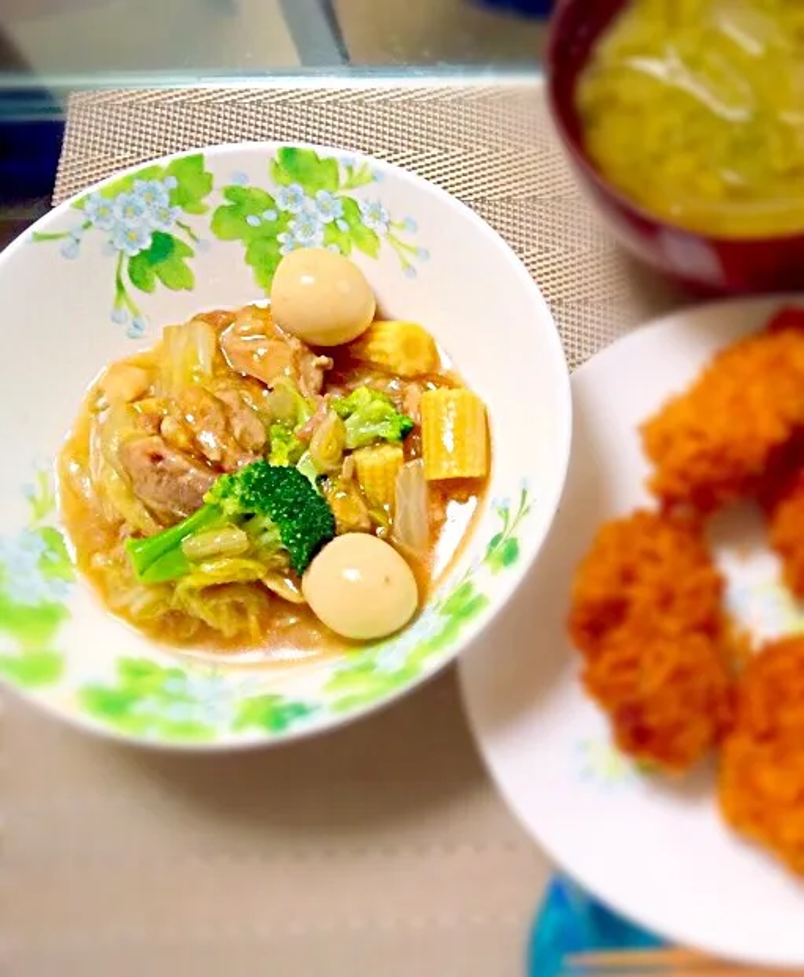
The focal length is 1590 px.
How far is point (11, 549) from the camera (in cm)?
45.7
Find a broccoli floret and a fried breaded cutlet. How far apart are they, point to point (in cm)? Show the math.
Broccoli floret: pixel (247, 510), depth: about 44.9 cm
Fried breaded cutlet: pixel (653, 637), depth: about 41.0 cm
Difference across the image: about 11.3 cm
Depth difference = 44.9 - 41.0 = 3.9 cm
Distance = sqrt(difference across the image^2 + depth difference^2) = sqrt(11.3^2 + 3.9^2) = 12.0 cm
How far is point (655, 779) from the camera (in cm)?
41.4
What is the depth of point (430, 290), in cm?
46.9
